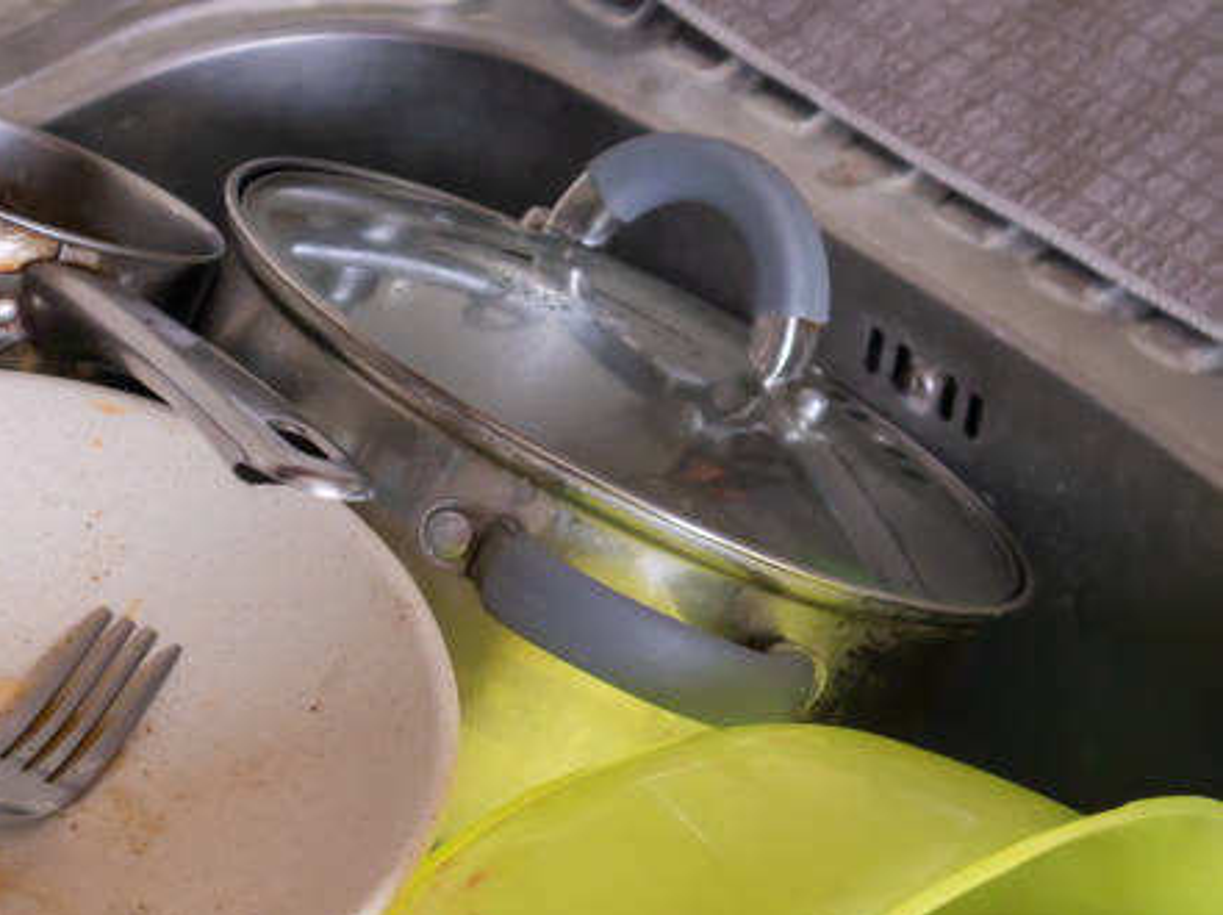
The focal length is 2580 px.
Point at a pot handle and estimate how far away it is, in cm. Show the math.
Pixel: (187, 381)
Opposite edges: (23, 273), (370, 497)
Size in the image = √((370 − 23)² + (497 − 273)²) = 413 px
Physical size ≈ 10.8 cm
Depth = focal length × physical size ÷ size in the image = 2580 × 10.8 ÷ 413 = 67.5 cm
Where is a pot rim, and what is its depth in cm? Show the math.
Pixel: (561, 467)
Opposite edges: (228, 228), (994, 616)
Size in the image = √((994 − 228)² + (616 − 228)²) = 859 px
Physical size ≈ 22.4 cm
Depth = focal length × physical size ÷ size in the image = 2580 × 22.4 ÷ 859 = 67.3 cm
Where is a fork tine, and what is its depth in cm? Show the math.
Pixel: (73, 694)
Opposite edges: (18, 763), (128, 619)
Size in the image = √((128 − 18)² + (763 − 619)²) = 181 px
Physical size ≈ 4.8 cm
Depth = focal length × physical size ÷ size in the image = 2580 × 4.8 ÷ 181 = 68.4 cm
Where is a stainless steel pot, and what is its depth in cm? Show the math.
Pixel: (608, 428)
Opposite edges: (226, 201), (963, 628)
Size in the image = √((963 − 226)² + (628 − 201)²) = 852 px
Physical size ≈ 24.3 cm
Depth = focal length × physical size ÷ size in the image = 2580 × 24.3 ÷ 852 = 73.6 cm
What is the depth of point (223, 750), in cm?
67.9
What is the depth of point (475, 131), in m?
0.974
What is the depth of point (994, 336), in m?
0.836
